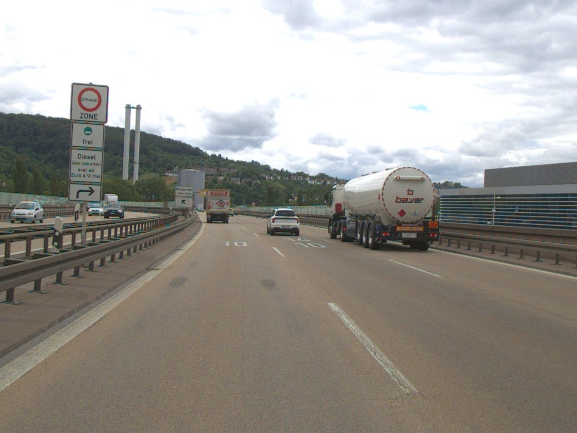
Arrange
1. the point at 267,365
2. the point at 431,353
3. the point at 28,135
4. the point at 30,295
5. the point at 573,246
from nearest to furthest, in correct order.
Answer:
the point at 267,365
the point at 431,353
the point at 30,295
the point at 28,135
the point at 573,246

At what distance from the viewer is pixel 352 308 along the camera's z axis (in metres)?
11.3

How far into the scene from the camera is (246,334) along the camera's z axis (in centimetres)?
886

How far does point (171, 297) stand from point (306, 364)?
18.7 ft

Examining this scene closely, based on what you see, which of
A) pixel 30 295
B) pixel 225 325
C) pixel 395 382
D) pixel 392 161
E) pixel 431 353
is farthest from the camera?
pixel 392 161

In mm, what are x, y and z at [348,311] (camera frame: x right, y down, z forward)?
(945, 1443, 11006)

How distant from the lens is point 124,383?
6230mm

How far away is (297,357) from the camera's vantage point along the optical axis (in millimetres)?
7434

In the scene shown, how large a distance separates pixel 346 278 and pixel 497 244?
11.2 m

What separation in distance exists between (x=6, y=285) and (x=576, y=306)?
9.35 meters

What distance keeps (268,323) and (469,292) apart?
5.80 m

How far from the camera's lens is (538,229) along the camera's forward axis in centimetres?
2525

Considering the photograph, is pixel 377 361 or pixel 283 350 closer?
pixel 377 361

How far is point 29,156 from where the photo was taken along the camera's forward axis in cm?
1558

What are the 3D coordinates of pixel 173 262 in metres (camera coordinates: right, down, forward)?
(-3.43, 1.30, 20.36)

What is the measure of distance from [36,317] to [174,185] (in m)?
53.1

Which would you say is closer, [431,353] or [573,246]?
[431,353]

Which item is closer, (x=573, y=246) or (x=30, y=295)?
(x=30, y=295)

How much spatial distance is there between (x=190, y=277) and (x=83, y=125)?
4.18m

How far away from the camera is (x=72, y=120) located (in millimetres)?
15630

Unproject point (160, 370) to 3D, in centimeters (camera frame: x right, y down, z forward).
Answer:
(-125, 143, 668)

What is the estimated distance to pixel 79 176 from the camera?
1570 cm

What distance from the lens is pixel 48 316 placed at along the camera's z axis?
9336mm
